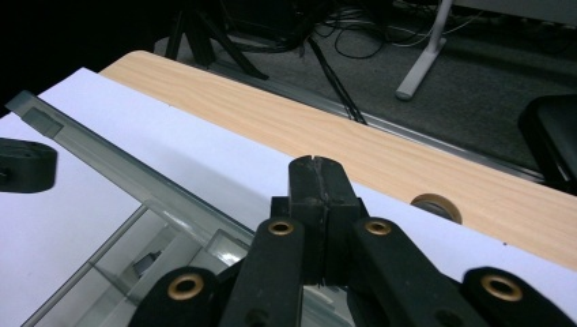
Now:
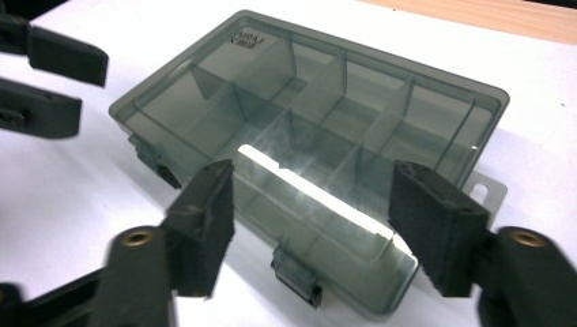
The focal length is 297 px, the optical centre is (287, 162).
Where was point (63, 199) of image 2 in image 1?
out of view
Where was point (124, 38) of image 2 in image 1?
hidden
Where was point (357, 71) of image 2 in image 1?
hidden
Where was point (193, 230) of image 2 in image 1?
on the gripper
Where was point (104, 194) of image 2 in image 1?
out of view
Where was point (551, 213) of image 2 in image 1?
out of view
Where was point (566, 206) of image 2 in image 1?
out of view
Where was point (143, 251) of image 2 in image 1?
on the gripper
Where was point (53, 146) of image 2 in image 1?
out of view
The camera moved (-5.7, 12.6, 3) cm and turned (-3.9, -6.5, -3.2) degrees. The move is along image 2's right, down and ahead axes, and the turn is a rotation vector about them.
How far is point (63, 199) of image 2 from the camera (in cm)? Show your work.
In image 1: out of view, so can't triangulate
Depth ≈ 21.4 cm
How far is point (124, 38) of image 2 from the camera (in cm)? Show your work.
In image 1: hidden, so can't triangulate
Depth ≈ 32.9 cm
